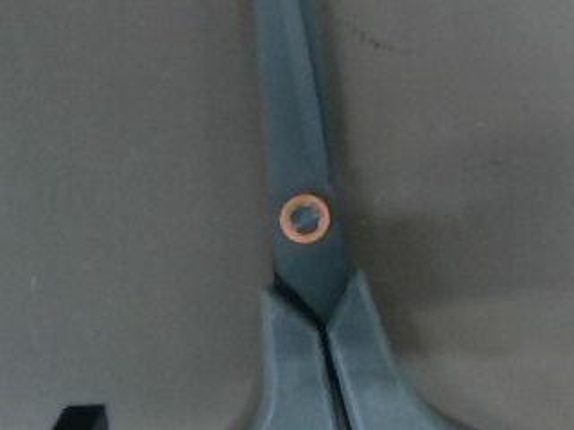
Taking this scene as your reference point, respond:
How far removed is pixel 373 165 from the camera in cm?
18.8

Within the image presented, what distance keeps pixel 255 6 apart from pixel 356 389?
0.294 ft

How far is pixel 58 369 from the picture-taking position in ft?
0.648

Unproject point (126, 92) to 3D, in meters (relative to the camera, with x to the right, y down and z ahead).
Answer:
(-0.036, -0.027, 0.184)

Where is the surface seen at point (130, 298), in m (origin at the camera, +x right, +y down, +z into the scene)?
(-0.036, 0.019, 0.194)

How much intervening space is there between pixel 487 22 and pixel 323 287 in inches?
2.75

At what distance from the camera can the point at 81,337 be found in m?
0.196

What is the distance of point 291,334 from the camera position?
19.0 cm

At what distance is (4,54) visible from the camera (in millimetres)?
182

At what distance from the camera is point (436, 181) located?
0.189 metres

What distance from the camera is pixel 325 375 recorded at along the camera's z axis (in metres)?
0.193

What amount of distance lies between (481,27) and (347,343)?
3.02 inches

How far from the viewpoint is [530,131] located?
186mm

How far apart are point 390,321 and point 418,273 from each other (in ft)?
0.044

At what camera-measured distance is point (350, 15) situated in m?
0.181

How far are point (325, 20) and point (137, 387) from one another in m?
0.096

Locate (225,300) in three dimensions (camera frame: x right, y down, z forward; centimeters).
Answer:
(-1.4, 2.0, 19.4)
